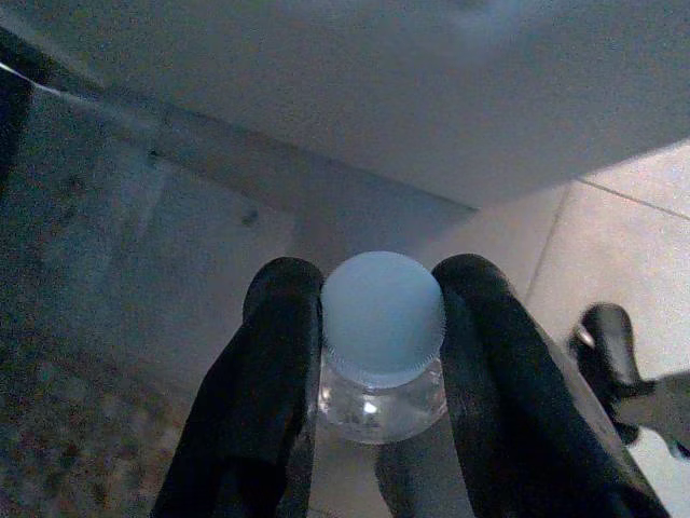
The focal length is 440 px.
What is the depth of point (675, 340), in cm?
61.5
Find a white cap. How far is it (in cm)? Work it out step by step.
Pixel: (382, 301)
Opposite edges: (379, 251), (388, 387)
Size in the image = √((388 - 379)² + (387 - 251)²) = 136 px
Real size ≈ 2.9 cm
Depth = focal length · real size / size in the image = 440 · 2.9 / 136 = 9.4 cm
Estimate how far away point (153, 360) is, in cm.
63.9
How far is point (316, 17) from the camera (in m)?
0.229
